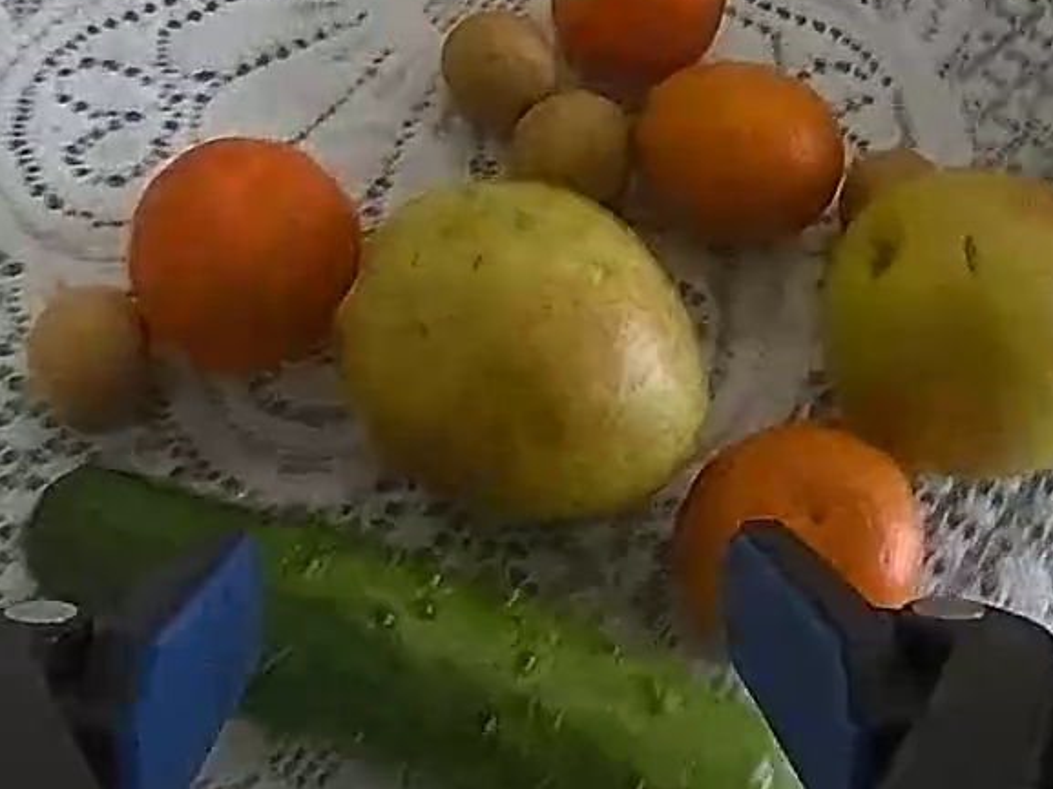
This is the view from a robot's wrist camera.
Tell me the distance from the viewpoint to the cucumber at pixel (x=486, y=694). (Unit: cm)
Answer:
21.5
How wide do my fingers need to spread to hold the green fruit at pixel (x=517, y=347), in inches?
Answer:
2.4
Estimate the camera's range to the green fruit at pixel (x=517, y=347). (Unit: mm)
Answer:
226
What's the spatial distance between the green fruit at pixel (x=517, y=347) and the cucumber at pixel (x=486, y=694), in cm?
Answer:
5.8
